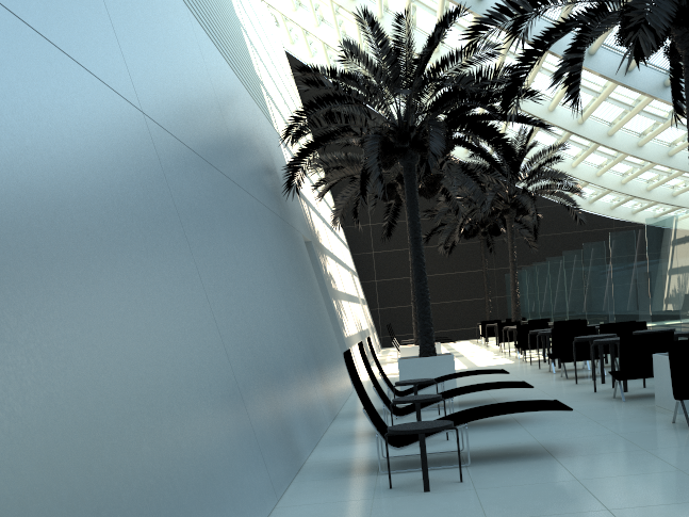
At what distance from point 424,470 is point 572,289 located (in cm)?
1807

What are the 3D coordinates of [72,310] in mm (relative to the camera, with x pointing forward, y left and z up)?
(4470, 1279, -251)

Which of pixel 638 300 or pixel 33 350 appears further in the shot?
pixel 638 300

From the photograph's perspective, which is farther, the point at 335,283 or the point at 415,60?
the point at 335,283

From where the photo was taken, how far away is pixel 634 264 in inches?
743

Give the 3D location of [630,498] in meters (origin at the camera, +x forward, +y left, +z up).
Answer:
(6.29, -2.02, -1.66)

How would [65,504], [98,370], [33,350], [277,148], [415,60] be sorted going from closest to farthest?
1. [65,504]
2. [33,350]
3. [98,370]
4. [415,60]
5. [277,148]

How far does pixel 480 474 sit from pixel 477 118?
10219 millimetres

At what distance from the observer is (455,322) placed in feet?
135

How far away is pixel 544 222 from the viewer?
4128 centimetres

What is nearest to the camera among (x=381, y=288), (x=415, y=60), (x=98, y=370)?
(x=98, y=370)

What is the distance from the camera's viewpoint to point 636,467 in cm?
742

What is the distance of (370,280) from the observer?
4163cm

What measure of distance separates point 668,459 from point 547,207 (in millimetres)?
34469

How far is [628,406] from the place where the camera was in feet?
37.8

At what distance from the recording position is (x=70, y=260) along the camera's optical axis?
4.71 metres

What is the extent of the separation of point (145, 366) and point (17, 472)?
201 centimetres

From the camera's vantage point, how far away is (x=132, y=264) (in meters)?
5.80

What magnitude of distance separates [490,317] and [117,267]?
33435 millimetres

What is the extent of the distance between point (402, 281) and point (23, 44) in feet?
120

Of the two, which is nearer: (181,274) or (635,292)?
(181,274)

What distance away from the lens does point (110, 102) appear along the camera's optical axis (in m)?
6.78

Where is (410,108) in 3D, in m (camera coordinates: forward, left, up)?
(17.84, -1.22, 2.68)
